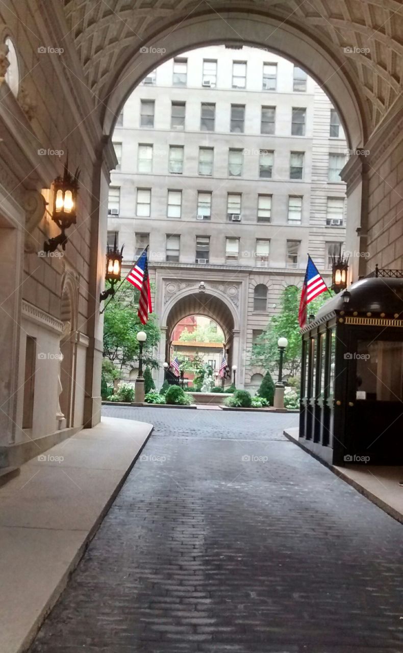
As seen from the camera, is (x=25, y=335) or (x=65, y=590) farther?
(x=25, y=335)

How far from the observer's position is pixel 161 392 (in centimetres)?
3494

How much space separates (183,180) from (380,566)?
144ft

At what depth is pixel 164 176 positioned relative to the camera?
156 feet

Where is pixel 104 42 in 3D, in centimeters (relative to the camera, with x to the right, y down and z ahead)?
(-230, -677, 1495)

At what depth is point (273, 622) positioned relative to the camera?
14.6ft

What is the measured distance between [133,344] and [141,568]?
31155 mm

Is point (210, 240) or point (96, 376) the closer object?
point (96, 376)

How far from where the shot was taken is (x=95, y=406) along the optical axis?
666 inches

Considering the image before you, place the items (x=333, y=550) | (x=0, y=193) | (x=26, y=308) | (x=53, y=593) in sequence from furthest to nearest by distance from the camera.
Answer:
(x=26, y=308)
(x=0, y=193)
(x=333, y=550)
(x=53, y=593)

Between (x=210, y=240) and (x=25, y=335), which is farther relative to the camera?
(x=210, y=240)

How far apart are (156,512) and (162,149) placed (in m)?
43.0

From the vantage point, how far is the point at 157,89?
1891 inches

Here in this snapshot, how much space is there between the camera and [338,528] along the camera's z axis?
283 inches

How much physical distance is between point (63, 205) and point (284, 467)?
6291 millimetres

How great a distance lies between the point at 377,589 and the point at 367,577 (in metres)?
0.31

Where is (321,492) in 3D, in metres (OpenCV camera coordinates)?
(1.79, 2.48, 9.41)

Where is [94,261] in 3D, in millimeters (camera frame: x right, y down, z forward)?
(-2862, -1742, 16828)

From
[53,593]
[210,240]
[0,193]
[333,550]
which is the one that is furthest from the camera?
[210,240]

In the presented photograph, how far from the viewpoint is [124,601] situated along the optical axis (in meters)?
4.74

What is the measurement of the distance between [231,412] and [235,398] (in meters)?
3.07

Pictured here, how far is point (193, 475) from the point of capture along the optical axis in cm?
1055

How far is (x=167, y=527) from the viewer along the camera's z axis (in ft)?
22.9
